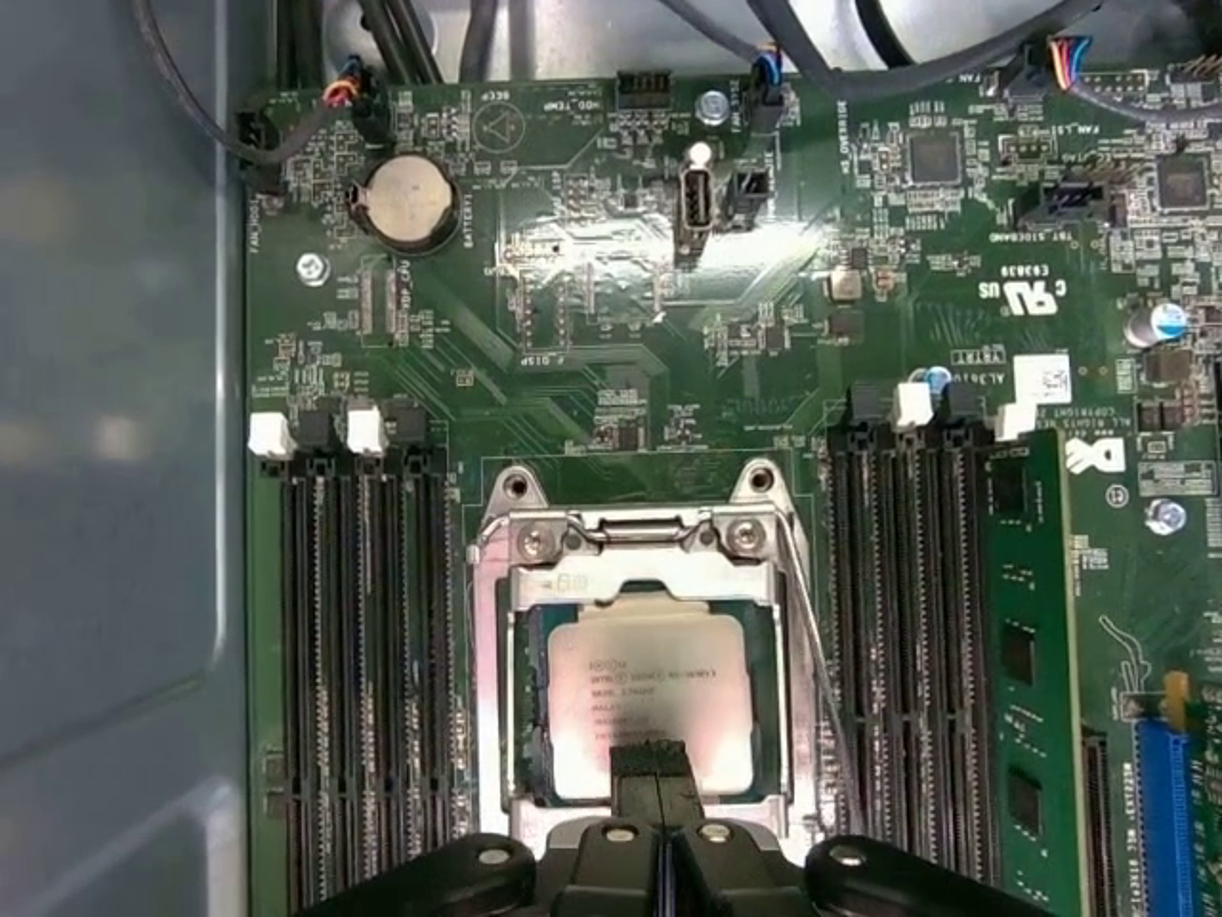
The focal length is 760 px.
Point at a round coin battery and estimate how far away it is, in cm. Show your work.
Pixel: (405, 197)
Endpoints: (372, 168), (445, 241)
Size in pixels = √((445 - 372)² + (241 - 168)²) = 103 px
Real size ≈ 2.3 cm
Distance from the camera = focal length × real size / size in pixels = 760 × 2.3 / 103 = 17.0 cm
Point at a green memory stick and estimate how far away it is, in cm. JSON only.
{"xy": [1026, 652], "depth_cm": 15.1}
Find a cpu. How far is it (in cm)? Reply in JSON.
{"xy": [650, 669], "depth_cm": 16.4}
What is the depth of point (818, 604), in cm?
17.0
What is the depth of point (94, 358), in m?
0.128
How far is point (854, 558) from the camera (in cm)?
17.0
